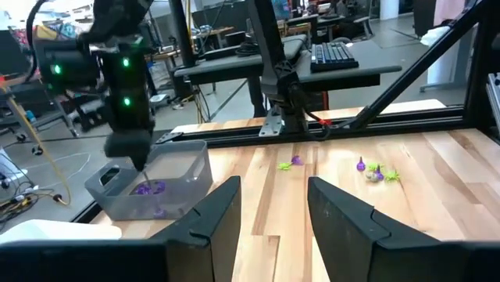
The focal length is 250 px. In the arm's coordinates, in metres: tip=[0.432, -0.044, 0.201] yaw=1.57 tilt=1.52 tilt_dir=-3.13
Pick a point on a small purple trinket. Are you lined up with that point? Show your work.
Small purple trinket: at (360, 167)
Where the gripper would land if it went straight down: below the image
Error right in the image ≈ 0.155 m
Error up in the image ≈ 0.307 m
Image right, in the arm's axes = (cos(yaw), sin(yaw)) = (cos(1.57), sin(1.57)) = (0.001, 1.000)
Image up, in the arm's axes = (-sin(yaw), cos(yaw)) = (-1.000, 0.001)
Move = error right · image right + error up · image up = 0.155 · (0.001, 1.000) + 0.307 · (-1.000, 0.001) = (-0.307, 0.155) m
Target = tip + move = (0.432, -0.044) + (-0.307, 0.155) = (0.125, 0.111) m
Length of the move = √((-0.307)² + 0.155²) = 0.344 m
Lined up (within 0.02 m)? 0.344 ≥ 0.02, so no
